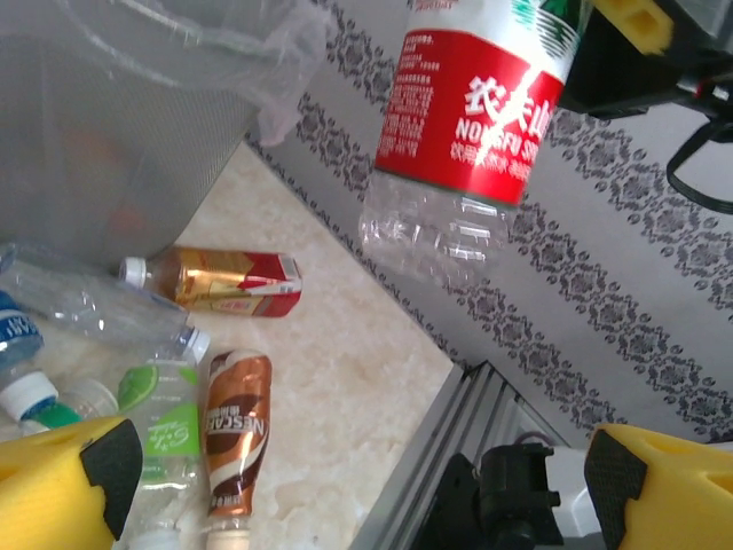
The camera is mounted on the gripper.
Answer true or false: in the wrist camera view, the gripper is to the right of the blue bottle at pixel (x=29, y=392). True
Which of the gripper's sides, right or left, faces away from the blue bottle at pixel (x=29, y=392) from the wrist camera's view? Right
